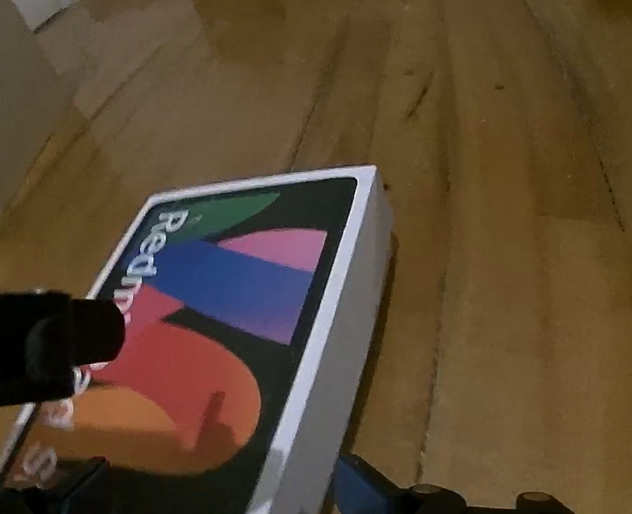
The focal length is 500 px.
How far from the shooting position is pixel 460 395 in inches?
9.42

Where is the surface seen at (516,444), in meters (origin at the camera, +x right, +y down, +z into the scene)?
(0.098, 0.082, 0.214)

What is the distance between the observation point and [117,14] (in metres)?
1.132

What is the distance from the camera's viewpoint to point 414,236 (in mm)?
326

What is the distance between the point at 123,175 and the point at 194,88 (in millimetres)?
177

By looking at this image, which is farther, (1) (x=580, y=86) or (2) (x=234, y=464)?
(1) (x=580, y=86)

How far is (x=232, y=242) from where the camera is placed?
0.241 meters

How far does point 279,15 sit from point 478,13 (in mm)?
306

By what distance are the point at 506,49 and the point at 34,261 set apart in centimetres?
54.0

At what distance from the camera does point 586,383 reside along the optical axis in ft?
0.747

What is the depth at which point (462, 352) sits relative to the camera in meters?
0.257

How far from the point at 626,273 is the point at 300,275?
0.209 metres

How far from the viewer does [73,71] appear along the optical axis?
839mm

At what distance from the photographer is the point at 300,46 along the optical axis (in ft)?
2.014

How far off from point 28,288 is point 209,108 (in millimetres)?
273

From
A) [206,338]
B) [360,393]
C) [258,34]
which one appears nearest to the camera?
[206,338]

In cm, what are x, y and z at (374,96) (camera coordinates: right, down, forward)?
(6.0, -15.6, 47.4)

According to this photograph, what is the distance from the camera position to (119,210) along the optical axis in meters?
0.430

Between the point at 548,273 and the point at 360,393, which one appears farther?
the point at 548,273

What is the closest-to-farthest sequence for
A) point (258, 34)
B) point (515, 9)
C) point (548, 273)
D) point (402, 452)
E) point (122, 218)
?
point (402, 452) → point (548, 273) → point (122, 218) → point (515, 9) → point (258, 34)

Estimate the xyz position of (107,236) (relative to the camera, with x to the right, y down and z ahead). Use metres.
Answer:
(-0.175, -0.022, 0.406)

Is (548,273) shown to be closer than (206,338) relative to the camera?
No

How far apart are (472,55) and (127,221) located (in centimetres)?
40.0
